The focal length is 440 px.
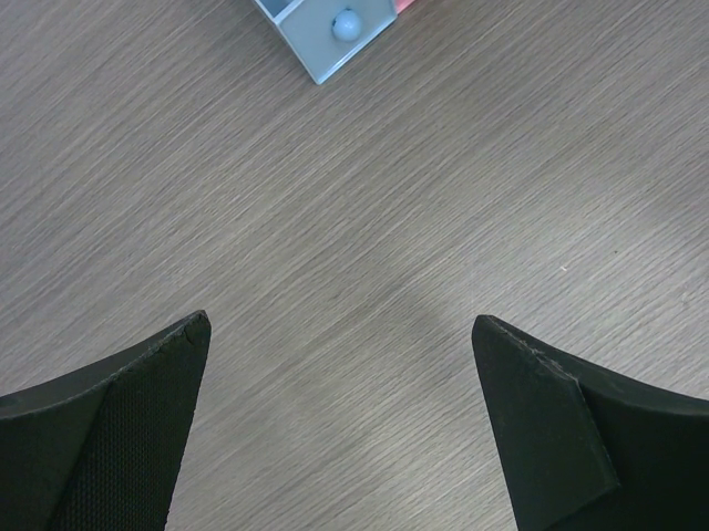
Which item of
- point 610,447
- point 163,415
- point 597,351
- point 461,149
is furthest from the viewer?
point 461,149

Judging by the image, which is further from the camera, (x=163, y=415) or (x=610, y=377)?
(x=163, y=415)

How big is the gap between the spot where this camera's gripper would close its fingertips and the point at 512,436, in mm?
62

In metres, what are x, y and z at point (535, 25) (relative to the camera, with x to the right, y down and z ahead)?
(0.122, -0.164, 0.290)

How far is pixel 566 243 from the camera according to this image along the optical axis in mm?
273

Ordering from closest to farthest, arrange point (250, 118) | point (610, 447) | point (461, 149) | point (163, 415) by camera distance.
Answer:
1. point (610, 447)
2. point (163, 415)
3. point (461, 149)
4. point (250, 118)

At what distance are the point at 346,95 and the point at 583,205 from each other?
17.6 cm

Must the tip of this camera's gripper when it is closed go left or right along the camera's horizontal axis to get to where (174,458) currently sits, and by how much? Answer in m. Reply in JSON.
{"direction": "left", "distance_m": 0.046}

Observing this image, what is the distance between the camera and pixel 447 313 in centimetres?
28.2

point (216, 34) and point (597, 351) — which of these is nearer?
point (597, 351)

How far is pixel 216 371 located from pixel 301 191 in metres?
0.140

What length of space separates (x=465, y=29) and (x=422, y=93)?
0.177 ft

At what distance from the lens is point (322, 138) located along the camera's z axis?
30.9cm

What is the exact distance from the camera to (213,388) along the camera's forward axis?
1.001 ft

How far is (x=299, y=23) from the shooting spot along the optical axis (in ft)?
0.824

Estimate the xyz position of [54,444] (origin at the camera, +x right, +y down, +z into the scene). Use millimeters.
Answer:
(-49, 29, 70)

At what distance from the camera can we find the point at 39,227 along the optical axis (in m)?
0.344

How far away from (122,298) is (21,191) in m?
0.131

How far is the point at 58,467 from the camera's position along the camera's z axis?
0.070 m

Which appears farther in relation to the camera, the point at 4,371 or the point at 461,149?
the point at 4,371

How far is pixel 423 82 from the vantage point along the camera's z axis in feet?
0.985

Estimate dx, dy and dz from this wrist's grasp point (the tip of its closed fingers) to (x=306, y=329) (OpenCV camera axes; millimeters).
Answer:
(-30, 24, 148)

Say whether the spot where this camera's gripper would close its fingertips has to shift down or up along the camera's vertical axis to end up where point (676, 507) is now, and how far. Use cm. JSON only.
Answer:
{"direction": "down", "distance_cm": 1.7}

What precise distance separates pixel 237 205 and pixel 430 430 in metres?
0.204

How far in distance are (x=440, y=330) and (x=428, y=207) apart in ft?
0.268

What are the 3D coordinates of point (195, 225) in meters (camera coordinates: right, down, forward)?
(-0.118, -0.032, 0.320)

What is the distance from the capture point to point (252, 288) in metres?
0.307
